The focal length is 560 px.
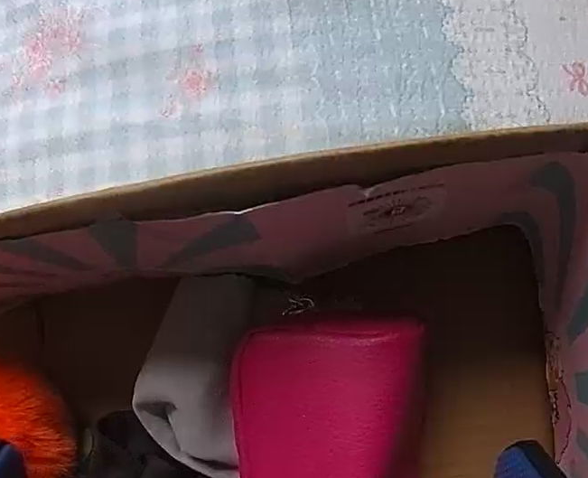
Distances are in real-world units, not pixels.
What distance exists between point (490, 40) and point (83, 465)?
0.247 metres

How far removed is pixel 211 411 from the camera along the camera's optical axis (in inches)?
7.61

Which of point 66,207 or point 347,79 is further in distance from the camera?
point 347,79

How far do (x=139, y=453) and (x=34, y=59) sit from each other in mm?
204

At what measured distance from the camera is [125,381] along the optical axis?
223 mm

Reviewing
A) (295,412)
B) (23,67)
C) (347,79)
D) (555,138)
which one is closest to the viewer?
(555,138)

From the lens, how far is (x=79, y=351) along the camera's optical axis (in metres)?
0.228

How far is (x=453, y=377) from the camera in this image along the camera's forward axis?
0.199m

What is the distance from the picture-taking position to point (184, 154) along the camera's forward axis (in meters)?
0.237

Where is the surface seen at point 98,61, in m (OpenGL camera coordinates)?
(-0.093, 0.088, -0.251)

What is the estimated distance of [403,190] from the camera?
0.459 ft

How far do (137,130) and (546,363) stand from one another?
19.8 cm

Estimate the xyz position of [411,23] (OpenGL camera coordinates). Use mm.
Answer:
(51, 93, -225)

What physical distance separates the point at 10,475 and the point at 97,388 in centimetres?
13.6

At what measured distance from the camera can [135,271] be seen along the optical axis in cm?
20.5

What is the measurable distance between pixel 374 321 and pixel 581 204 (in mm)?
75

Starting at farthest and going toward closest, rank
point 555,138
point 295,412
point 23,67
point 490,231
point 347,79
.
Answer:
point 23,67, point 347,79, point 490,231, point 295,412, point 555,138

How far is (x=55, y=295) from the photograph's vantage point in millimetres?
233

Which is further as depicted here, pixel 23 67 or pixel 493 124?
pixel 23 67

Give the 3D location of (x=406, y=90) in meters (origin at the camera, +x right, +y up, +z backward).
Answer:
(0.047, 0.062, -0.223)

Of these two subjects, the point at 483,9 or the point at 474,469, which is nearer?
the point at 474,469

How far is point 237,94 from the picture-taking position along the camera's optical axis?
23.6 cm

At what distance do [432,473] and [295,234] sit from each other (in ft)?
0.361
